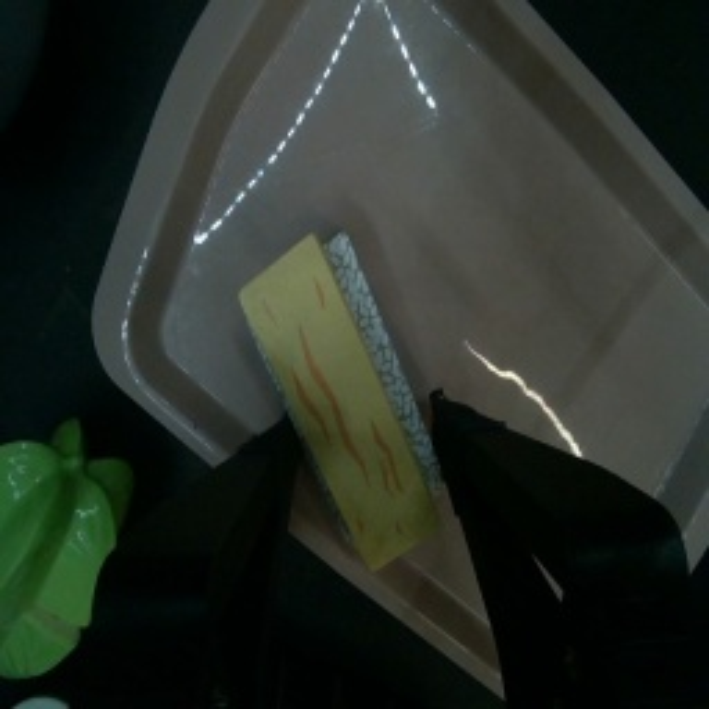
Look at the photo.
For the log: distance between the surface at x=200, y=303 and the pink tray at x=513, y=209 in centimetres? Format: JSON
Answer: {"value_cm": 12.1}
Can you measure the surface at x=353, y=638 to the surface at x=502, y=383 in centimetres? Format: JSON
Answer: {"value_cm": 10.2}
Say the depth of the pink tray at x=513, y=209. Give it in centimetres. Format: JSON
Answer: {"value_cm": 16.4}
